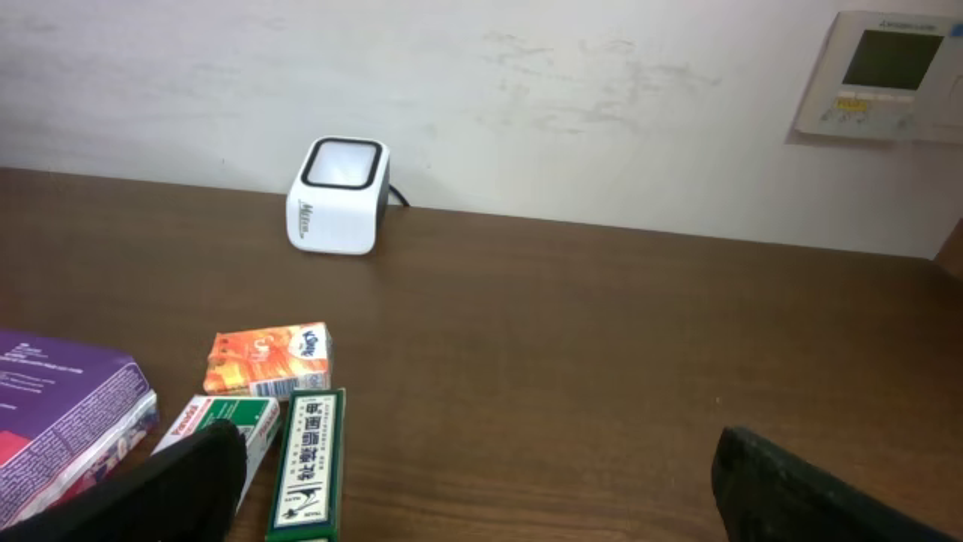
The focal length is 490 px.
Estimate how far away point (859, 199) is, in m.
0.597
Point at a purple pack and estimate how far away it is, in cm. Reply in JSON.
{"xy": [78, 399], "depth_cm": 24.3}
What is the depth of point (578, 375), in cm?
37.4
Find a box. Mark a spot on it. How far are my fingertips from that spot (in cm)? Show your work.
Where the fingertips would meet: pixel (476, 448), depth ≈ 9.5 cm
Box: pixel (306, 506), depth ≈ 23.0 cm
Forward = object depth − fingertip depth = 23.0 − 9.5 = 13.5 cm
Right of the fingertips ≈ -8.1 cm
Down from the fingertips ≈ 7.8 cm
Total distance = √(forward² + right² + down²) = √(13.5² + (-8.1)² + 7.8²) = 17.6 cm
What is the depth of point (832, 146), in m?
0.568
